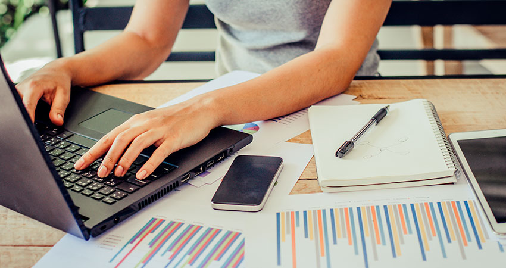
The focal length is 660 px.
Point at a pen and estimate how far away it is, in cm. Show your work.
Position in the image: (361, 132)
Edges: (336, 156), (389, 105)
Size in the image = sqrt((389 - 336)^2 + (156 - 105)^2) = 74 px
Real size: about 9.7 cm
Depth = focal length * real size / size in the image = 660 * 9.7 / 74 = 86.5 cm
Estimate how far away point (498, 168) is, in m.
0.79
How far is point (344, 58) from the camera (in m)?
1.02
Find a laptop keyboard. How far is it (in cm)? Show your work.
Position in the image: (88, 174)
Edges: (35, 126), (139, 188)
Size in the image = sqrt((139 - 35)^2 + (188 - 126)^2) = 121 px
Real size: about 14.7 cm
Depth = focal length * real size / size in the image = 660 * 14.7 / 121 = 80.2 cm
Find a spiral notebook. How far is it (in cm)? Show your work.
Position in the image: (381, 147)
Edges: (314, 144), (452, 151)
Size in the image = sqrt((452 - 314)^2 + (151 - 144)^2) = 138 px
Real size: about 17.6 cm
Depth = focal length * real size / size in the image = 660 * 17.6 / 138 = 84.2 cm
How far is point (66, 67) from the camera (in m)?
1.06
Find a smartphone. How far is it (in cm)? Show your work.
Position in the image: (247, 183)
Edges: (214, 208), (280, 157)
Size in the image = sqrt((280 - 214)^2 + (208 - 157)^2) = 83 px
Real size: about 10.1 cm
Depth = focal length * real size / size in the image = 660 * 10.1 / 83 = 80.3 cm
